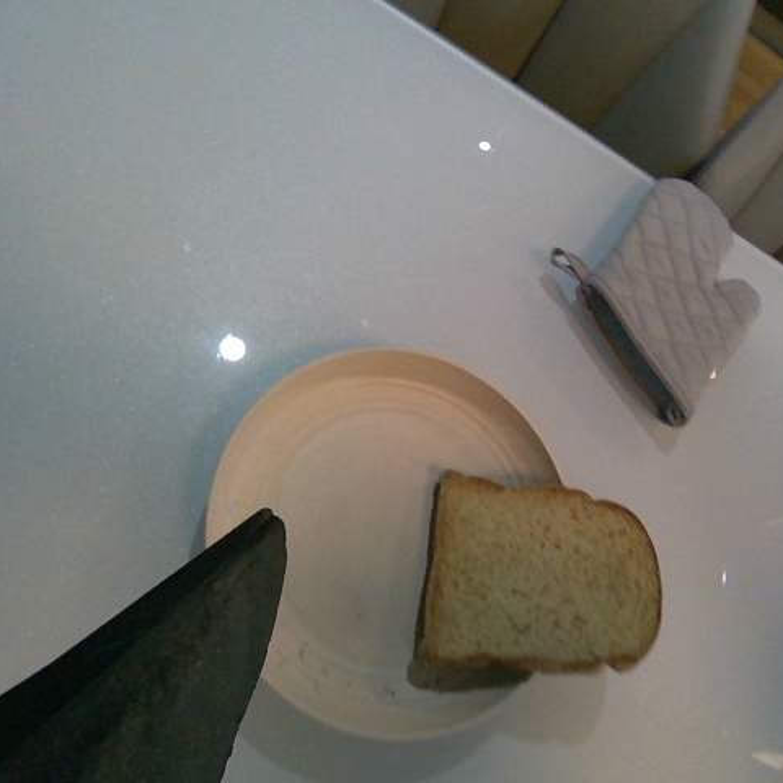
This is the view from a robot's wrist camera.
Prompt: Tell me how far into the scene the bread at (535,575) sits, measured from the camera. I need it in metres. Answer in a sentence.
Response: The range from the camera to the bread at (535,575) is 0.37 m.

